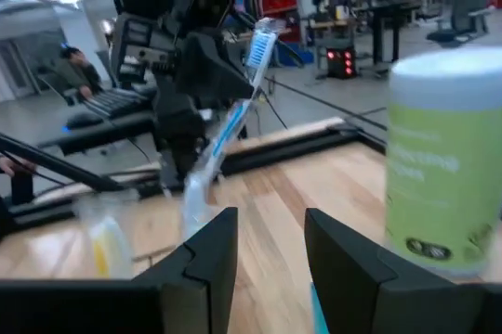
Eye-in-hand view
<question>Should the TCP slide left or right to align with the pale green wipes canister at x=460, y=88?</question>
<answer>Right.</answer>
<question>How far must the fingertips go to be at the plastic-wrapped toothbrush at x=268, y=27? A rough figure will do.</question>
<answer>Approximately 21 centimetres.</answer>
<question>How much do I need to move up or down, in my own frame, to center the gripper on the pale green wipes canister? A rough figure will do.</question>
<answer>3 centimetres up.</answer>
<question>Estimate how much forward motion is left before the fingertips draw level with the pale green wipes canister. A rough figure will do.</question>
<answer>Approximately 14 centimetres.</answer>
